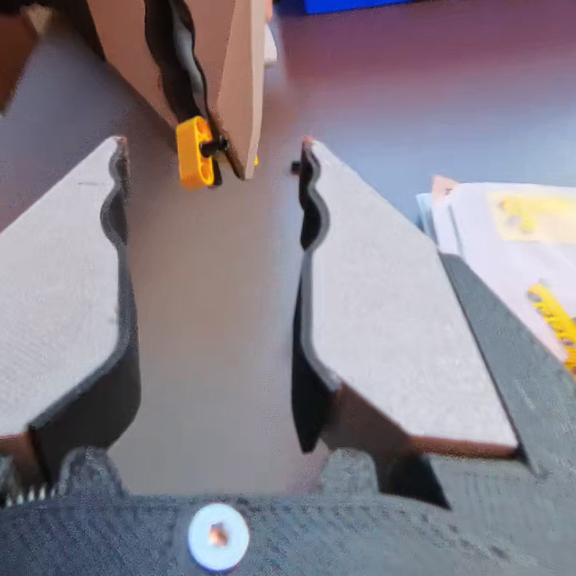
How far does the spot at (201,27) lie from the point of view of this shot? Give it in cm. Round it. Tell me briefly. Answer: The distance between the lens and the spot at (201,27) is 15 centimetres.
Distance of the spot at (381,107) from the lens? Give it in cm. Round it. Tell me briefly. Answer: Measured from the camera, the spot at (381,107) is 26 centimetres away.
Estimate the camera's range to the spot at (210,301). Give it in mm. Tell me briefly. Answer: The camera is separated from the spot at (210,301) by 213 millimetres.
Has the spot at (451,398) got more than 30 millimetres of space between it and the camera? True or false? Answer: true
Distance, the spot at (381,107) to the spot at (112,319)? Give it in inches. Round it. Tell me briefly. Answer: Measured in 3D, the distance from the spot at (381,107) to the spot at (112,319) is 9 inches.
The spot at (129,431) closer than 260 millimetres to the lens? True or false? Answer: true
